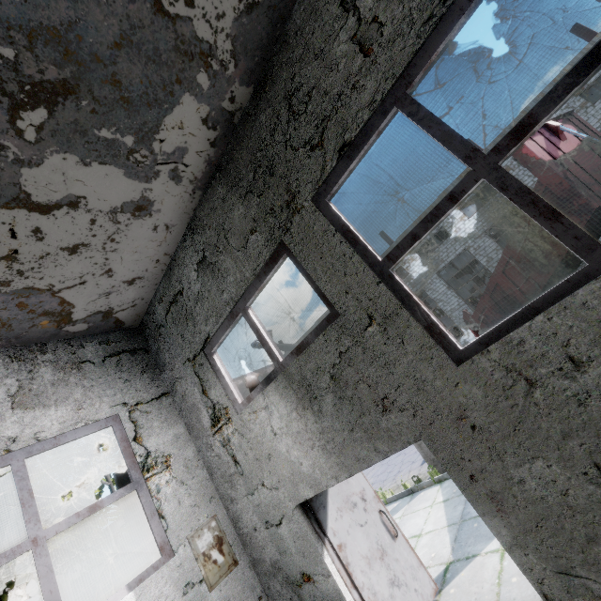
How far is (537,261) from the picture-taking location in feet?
29.3

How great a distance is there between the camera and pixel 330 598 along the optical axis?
13.6ft

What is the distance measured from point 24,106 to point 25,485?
192 inches

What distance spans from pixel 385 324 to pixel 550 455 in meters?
1.75

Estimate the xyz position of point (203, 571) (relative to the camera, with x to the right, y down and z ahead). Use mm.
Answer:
(-1527, 4258, 4723)

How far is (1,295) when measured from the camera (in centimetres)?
437

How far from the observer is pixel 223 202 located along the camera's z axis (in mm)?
4719

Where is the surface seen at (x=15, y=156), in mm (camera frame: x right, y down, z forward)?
(-3051, -1543, 3217)

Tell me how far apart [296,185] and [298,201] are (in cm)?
20

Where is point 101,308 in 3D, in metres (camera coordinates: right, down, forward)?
(-3.81, 0.15, 5.77)

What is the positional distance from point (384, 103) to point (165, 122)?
8.80ft

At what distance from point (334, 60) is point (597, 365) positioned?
3.86 meters

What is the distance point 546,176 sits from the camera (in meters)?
7.81

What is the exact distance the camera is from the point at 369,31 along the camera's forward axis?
3107mm

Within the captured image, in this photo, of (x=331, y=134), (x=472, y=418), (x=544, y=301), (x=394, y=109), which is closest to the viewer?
(x=544, y=301)

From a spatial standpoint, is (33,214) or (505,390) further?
(33,214)

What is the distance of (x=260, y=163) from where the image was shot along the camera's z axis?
418cm

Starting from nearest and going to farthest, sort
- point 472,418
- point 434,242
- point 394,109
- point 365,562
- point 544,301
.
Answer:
point 544,301 < point 472,418 < point 394,109 < point 365,562 < point 434,242

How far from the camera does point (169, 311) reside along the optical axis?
19.7ft

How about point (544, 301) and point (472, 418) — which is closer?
point (544, 301)

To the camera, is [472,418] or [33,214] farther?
[33,214]

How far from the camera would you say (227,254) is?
4777 mm

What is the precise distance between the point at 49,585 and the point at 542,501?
18.8 ft
